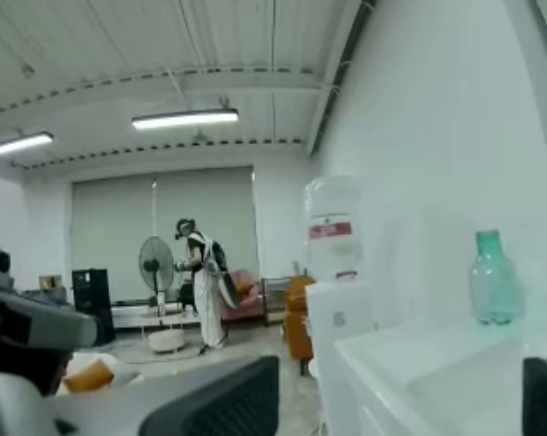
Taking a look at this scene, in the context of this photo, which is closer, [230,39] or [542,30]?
[542,30]

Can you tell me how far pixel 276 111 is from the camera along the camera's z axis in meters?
3.579

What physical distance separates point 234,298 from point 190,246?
865 millimetres

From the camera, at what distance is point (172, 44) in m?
2.374

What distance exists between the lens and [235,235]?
4.540 meters

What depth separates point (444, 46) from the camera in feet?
2.586

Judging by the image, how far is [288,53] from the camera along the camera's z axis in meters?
2.473

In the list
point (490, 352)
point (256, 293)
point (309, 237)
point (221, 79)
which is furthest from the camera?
point (256, 293)

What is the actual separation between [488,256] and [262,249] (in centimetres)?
399.0

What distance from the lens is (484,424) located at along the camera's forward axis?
17.3 centimetres

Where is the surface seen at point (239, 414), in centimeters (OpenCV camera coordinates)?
(-1.4, 5.5, 6.9)

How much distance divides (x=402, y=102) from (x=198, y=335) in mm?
3804

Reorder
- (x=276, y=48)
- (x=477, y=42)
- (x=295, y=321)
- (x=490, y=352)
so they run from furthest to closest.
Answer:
(x=276, y=48) → (x=295, y=321) → (x=477, y=42) → (x=490, y=352)

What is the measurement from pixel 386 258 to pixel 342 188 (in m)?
0.632

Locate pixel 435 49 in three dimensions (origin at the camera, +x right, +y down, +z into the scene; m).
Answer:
(0.599, -0.726, 0.851)

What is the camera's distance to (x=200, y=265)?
10.794ft

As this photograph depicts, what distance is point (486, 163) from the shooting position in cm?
61.0

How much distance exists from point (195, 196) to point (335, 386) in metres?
4.097

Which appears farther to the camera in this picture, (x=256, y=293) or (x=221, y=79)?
(x=256, y=293)

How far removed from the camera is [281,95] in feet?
10.487

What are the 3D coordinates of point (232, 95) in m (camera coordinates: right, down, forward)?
(-0.555, -1.442, 3.222)

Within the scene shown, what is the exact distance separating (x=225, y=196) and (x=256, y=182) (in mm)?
571

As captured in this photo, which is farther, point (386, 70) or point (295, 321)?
point (295, 321)
